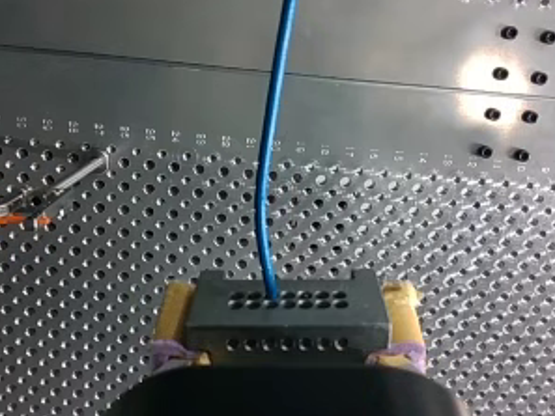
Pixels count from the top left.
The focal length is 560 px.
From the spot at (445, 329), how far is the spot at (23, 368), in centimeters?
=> Roughly 38.1 centimeters in a straight line.
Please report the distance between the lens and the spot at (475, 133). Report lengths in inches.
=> 17.7 inches.
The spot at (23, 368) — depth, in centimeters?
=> Roughly 50.9 centimeters from the viewpoint.
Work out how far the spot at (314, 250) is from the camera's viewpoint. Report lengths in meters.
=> It's 0.479 meters away.
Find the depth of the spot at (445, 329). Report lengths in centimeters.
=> Somewhere near 49.9 centimeters.
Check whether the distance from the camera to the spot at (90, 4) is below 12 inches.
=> no
